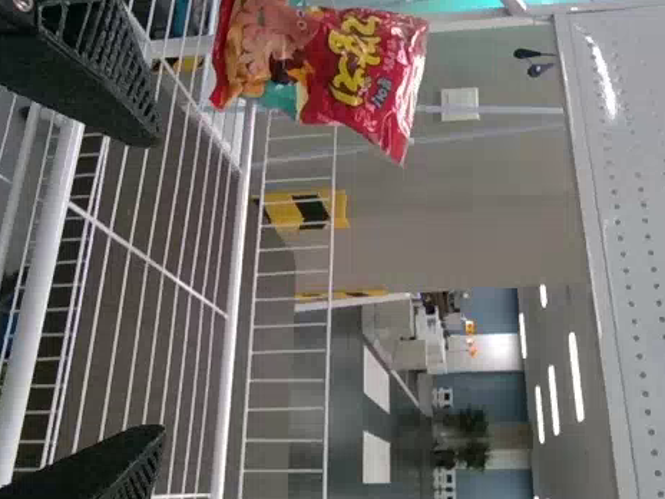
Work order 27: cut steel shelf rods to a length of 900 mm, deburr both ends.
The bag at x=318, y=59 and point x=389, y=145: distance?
10.6 centimetres
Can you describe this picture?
A snack packet sits by a white wire rack between dark gripper fingers, in a sideways view of a large indoor space with ceiling lights and plants in the background.
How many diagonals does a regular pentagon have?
A regular pentagon has five diagonals.
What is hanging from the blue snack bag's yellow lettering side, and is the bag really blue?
Nothing clear; the bag is mainly red.
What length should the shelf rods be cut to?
900 mm
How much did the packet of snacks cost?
The photo doesn't show a price, so I can't tell.
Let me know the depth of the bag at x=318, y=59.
56.0 centimetres
